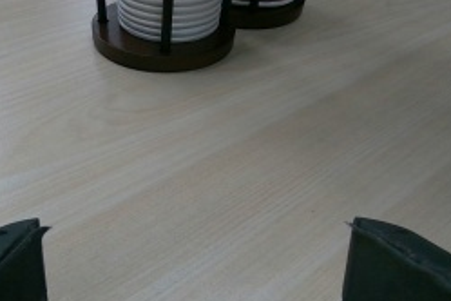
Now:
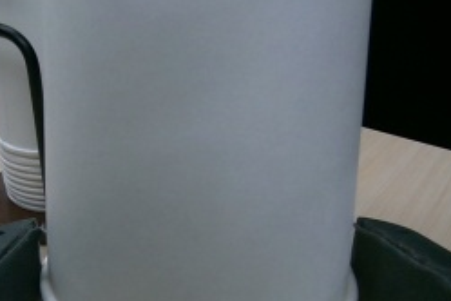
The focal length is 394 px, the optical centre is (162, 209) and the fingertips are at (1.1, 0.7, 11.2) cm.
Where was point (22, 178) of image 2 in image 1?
[138, 1]
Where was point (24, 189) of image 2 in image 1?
[139, 14]
